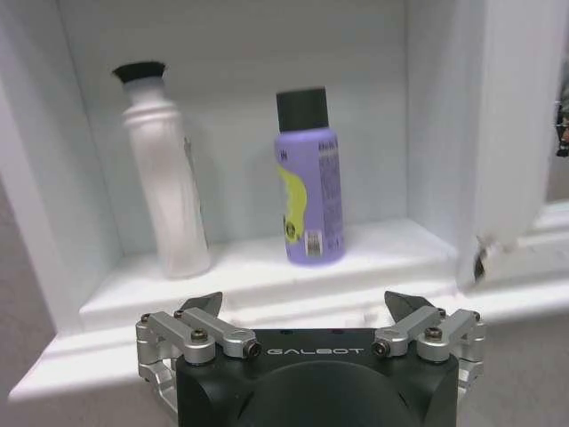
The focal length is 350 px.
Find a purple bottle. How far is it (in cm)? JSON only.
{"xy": [305, 144], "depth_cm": 22.9}
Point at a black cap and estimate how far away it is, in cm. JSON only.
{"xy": [303, 108], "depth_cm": 22.9}
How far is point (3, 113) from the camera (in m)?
0.184
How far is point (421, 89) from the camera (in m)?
0.277
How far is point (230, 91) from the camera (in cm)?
28.2
